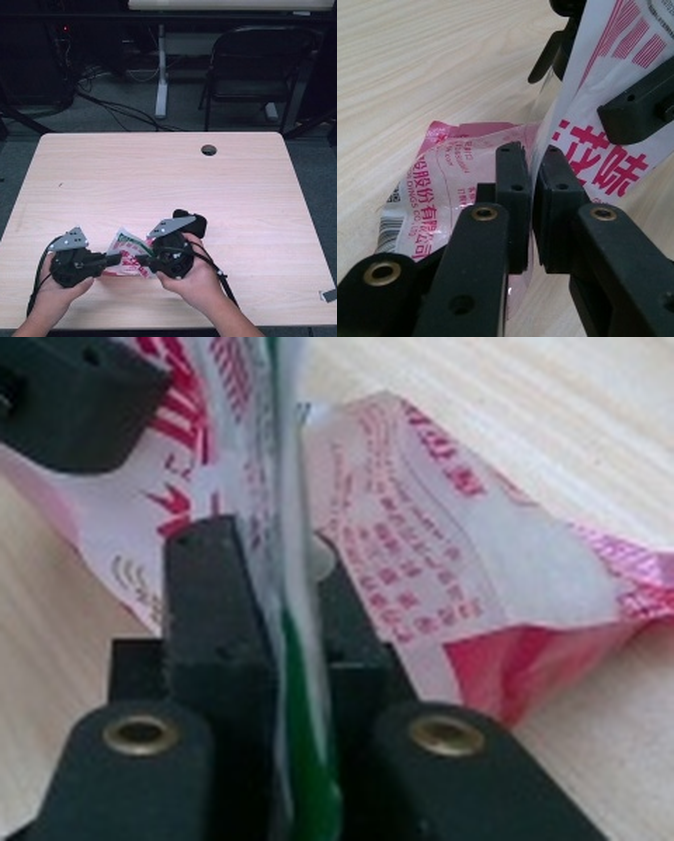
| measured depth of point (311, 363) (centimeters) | 25 |
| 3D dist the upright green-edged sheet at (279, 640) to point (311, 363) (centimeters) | 18 |
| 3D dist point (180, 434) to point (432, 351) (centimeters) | 13 |
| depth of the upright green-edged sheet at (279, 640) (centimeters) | 8 |
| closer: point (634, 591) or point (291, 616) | point (291, 616) |
